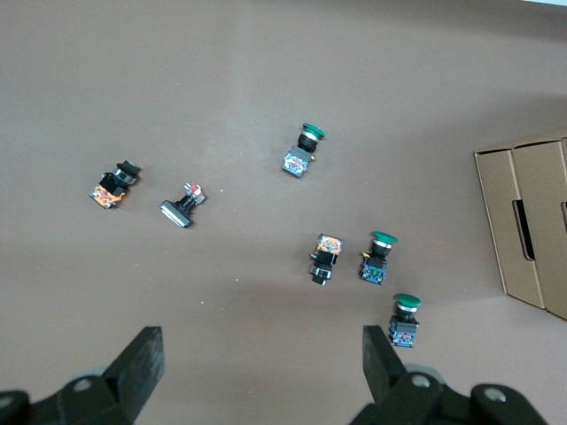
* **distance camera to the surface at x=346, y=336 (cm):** 56.0
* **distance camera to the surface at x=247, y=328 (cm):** 55.6
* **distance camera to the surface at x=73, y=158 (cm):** 53.5
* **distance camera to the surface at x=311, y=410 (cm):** 56.6
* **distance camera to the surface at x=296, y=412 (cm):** 56.6
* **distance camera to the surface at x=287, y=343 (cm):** 55.9
